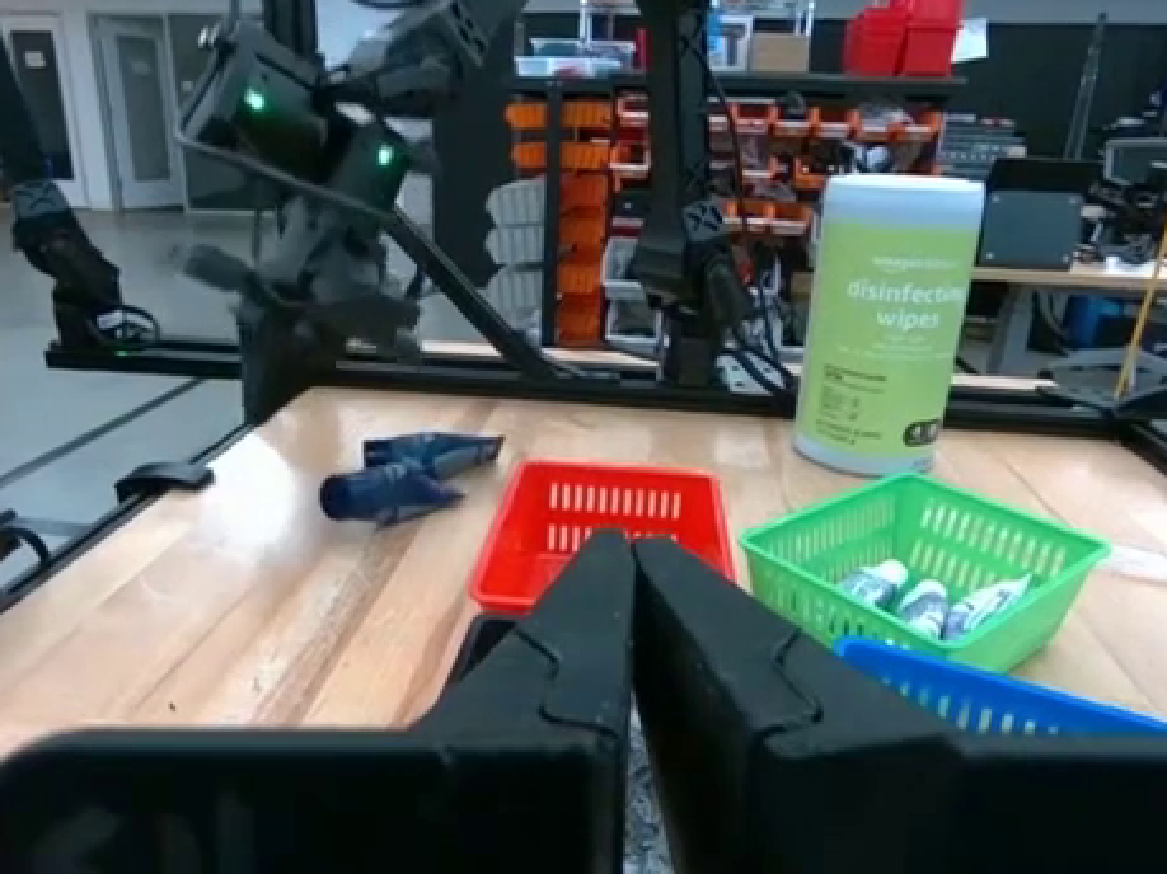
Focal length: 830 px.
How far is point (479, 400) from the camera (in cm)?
78.4
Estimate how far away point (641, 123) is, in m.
2.727
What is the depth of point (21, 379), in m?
3.568
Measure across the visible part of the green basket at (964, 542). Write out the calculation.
True size ≈ 16.3 cm
Opposite edges: (742, 542), (1079, 591)
Apparent size = √((1079 - 742)² + (591 - 542)²) = 341 px
